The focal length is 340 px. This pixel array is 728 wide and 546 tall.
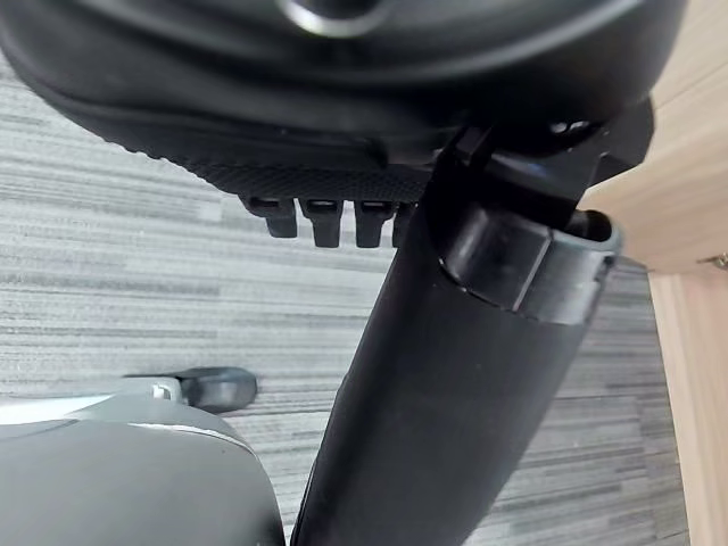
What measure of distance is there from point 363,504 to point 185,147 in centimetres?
7.0

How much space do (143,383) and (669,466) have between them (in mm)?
1164

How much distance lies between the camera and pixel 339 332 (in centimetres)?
63.0

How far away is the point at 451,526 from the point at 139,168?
0.698m

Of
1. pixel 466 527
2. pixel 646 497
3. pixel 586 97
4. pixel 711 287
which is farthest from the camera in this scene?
pixel 711 287

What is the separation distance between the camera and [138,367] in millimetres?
519

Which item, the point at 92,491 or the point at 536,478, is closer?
the point at 92,491

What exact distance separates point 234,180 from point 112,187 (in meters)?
0.631

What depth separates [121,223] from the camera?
1.792 feet

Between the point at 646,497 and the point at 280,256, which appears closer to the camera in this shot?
the point at 280,256

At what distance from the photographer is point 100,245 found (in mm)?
532

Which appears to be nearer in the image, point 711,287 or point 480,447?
point 480,447

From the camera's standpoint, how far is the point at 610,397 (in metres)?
0.819

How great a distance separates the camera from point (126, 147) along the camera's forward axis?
0.186 ft

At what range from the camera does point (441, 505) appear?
0.061 metres

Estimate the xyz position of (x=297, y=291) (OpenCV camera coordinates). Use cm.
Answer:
(-14.6, 0.2, 61.7)

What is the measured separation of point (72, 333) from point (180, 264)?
0.570 feet

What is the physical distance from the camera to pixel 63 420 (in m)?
0.131

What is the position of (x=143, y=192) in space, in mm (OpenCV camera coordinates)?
(-386, -161, 565)

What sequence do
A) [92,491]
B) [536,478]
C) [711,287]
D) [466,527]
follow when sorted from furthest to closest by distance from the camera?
1. [711,287]
2. [536,478]
3. [92,491]
4. [466,527]

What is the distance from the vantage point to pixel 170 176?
584mm

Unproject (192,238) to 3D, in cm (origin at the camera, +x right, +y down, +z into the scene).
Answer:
(-31.2, -8.8, 57.7)
